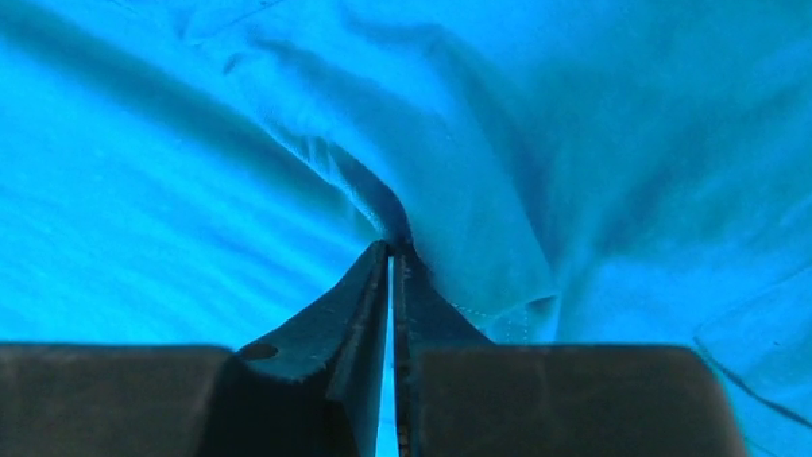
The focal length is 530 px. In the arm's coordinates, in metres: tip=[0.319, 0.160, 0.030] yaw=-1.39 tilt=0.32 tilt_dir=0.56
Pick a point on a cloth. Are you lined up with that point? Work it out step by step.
Cloth: at (551, 74)
Spot straight below the gripper: (399, 222)
Gap right in the picture ≈ 0.040 m
Gap up in the picture ≈ 0.047 m
Picture right, in the arm's axes = (cos(yaw), sin(yaw)) = (cos(-1.39), sin(-1.39)) = (0.180, -0.984)
Picture up, in the arm's axes = (-sin(yaw), cos(yaw)) = (0.984, 0.180)
Move = gap right × picture right + gap up × picture up = 0.040 × (0.180, -0.984) + 0.047 × (0.984, 0.180) = (0.053, -0.031) m
New position = tip + move = (0.319, 0.160) + (0.053, -0.031) = (0.372, 0.129) m
Distance to move = √(0.053² + (-0.031)²) = 0.061 m
Lined up (within 0.02 m)? 0.061 ≥ 0.02, so no
